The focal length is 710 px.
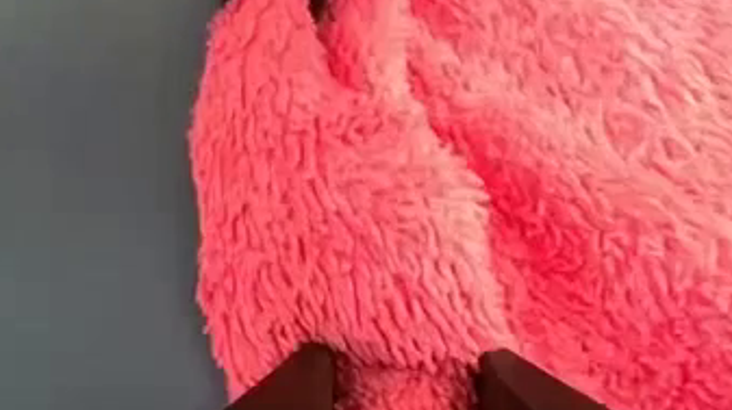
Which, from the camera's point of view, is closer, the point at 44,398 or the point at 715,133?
the point at 44,398

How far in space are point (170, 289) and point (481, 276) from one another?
0.05 meters

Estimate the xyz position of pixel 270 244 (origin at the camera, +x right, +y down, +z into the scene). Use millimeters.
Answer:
(-15, 6, 111)

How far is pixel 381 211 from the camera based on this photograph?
0.11 meters

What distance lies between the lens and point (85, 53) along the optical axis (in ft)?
0.41

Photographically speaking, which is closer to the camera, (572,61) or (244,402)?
(244,402)

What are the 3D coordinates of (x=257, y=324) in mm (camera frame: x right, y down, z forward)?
(-17, 18, 107)

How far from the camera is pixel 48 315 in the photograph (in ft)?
0.34

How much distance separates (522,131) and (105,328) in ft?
0.27

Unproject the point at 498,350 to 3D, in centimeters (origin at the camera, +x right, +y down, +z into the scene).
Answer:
(1.9, 2.2, 10.3)

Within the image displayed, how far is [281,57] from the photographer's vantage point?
0.12 m

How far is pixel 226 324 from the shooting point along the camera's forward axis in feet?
0.35

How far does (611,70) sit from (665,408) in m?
0.07

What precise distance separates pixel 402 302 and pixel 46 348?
5.4 centimetres

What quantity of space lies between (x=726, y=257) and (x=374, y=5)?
0.08 meters

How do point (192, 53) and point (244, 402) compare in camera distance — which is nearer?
point (244, 402)

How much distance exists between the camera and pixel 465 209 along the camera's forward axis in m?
0.11

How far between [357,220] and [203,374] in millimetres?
34

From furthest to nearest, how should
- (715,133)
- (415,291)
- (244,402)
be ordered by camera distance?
(715,133)
(415,291)
(244,402)

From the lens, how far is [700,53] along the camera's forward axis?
14.9 cm

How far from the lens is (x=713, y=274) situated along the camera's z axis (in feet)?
0.39

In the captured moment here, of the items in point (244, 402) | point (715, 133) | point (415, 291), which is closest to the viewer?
point (244, 402)

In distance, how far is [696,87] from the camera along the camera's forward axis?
0.474 feet
